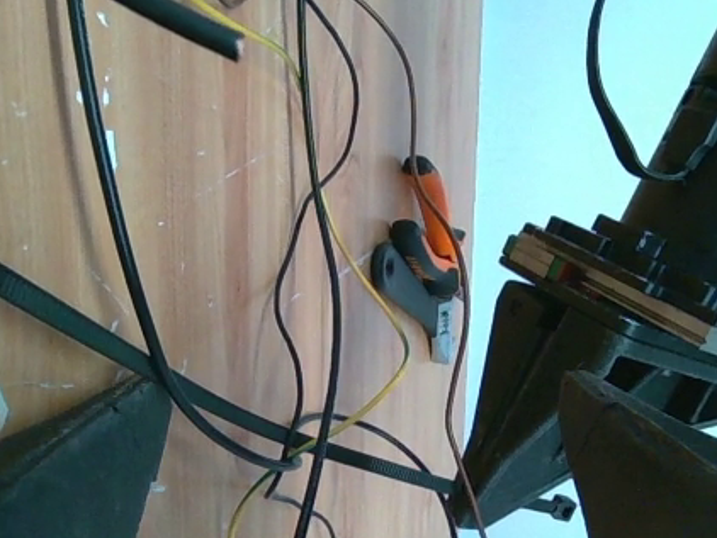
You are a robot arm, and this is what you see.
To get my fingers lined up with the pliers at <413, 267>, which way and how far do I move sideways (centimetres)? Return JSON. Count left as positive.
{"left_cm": -3.3}
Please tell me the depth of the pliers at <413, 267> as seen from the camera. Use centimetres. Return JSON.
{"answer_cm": 36.3}
